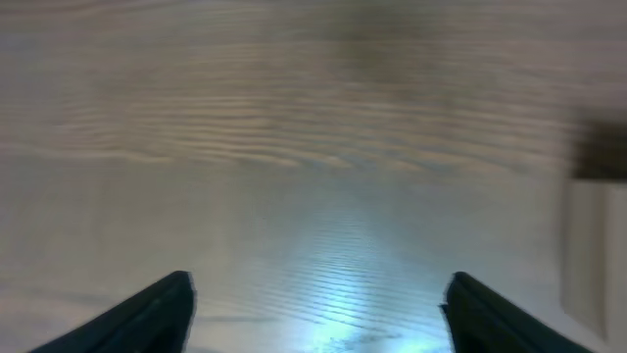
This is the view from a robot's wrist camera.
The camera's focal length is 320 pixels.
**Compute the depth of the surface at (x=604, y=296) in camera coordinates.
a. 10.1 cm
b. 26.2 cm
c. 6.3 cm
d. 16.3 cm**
b.

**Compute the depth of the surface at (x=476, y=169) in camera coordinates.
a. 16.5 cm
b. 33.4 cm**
b.

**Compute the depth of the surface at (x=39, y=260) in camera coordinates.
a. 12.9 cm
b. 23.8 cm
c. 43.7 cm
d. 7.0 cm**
c.

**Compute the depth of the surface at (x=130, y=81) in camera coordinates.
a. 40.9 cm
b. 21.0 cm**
a.

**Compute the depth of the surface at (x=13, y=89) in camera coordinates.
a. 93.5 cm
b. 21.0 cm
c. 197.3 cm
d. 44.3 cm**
d.

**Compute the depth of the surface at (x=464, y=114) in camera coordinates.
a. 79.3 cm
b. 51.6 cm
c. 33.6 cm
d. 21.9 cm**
c.

